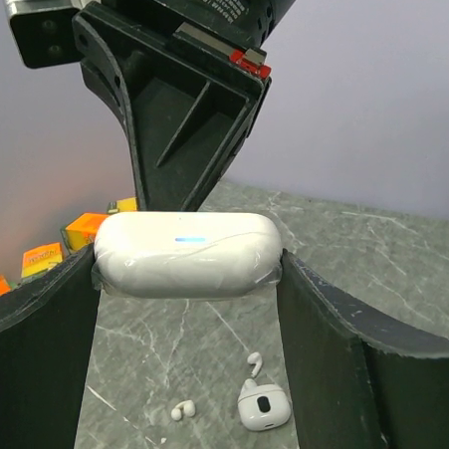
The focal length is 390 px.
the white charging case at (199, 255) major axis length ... 6.3 cm
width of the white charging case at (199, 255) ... 2.9 cm
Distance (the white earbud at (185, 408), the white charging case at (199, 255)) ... 37.2 cm
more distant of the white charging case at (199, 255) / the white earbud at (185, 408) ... the white earbud
